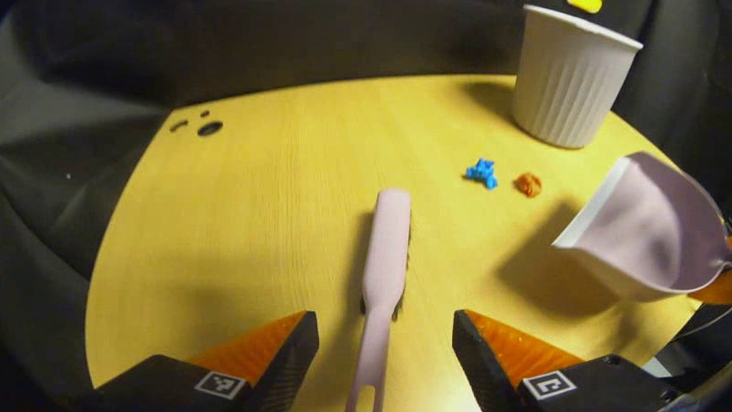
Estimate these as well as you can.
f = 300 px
<question>How far is the surface at column 273, row 130 located from the surface at column 185, row 321 (cm)? A rough figure will do. Just the number.</question>
<answer>36</answer>
<question>Which is at less depth: the surface at column 216, row 1 or the surface at column 185, row 321?</question>
<answer>surface at column 185, row 321</answer>
<question>closer to camera: the surface at column 273, row 130 or the surface at column 345, row 296?</question>
<answer>surface at column 345, row 296</answer>
<question>Find the distance between the surface at column 419, row 124 and the camera. Answer in cm. A rough figure will do. Just the number.</question>
<answer>46</answer>
<question>Using depth, how far is the surface at column 515, row 105 from the surface at column 345, row 296 (cm)? A rough figure will do. Just the number.</question>
<answer>47</answer>
<question>Estimate the camera's range to the surface at column 263, row 260. Answer in cm. A rough figure will do. Just the number.</question>
<answer>30</answer>
